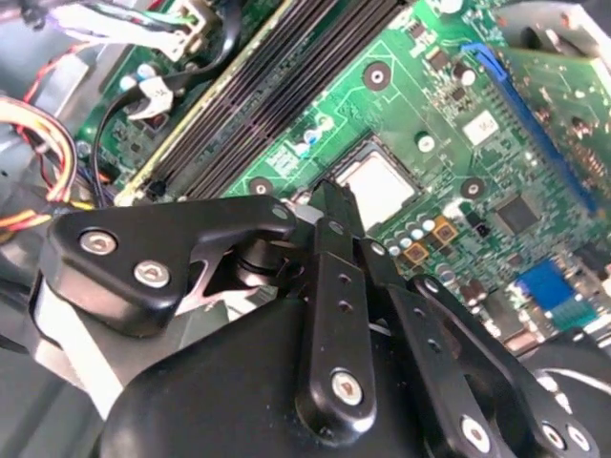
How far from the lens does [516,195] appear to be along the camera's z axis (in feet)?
0.63

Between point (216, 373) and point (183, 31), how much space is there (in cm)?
12.0

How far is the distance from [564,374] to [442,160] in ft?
0.36

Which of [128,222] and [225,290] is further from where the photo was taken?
[225,290]

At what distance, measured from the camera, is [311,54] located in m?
0.15

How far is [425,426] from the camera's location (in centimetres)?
7.0

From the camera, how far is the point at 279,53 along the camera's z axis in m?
0.15

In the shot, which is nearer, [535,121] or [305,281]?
[305,281]

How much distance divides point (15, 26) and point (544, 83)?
8.06 inches

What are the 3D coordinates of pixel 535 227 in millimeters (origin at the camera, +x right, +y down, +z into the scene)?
(124, 0, 201)

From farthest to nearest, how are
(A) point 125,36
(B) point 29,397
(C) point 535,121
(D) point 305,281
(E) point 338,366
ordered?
(B) point 29,397 → (C) point 535,121 → (A) point 125,36 → (D) point 305,281 → (E) point 338,366

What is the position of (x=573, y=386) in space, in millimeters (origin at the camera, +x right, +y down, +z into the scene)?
(116, 69, 161)

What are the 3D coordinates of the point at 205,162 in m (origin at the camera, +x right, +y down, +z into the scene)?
(-0.047, -0.031, 0.181)

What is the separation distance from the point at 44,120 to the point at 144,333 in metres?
0.12

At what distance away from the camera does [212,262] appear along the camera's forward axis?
0.10 meters

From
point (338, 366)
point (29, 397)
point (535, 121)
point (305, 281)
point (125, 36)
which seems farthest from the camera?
point (29, 397)

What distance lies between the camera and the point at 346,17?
0.15 meters

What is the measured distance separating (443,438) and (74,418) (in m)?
0.23

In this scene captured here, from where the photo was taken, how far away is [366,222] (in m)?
0.19

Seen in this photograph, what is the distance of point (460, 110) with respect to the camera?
170mm

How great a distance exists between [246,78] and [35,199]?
0.10 meters

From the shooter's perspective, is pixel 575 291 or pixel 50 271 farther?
pixel 575 291

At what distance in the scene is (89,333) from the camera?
2.59 inches
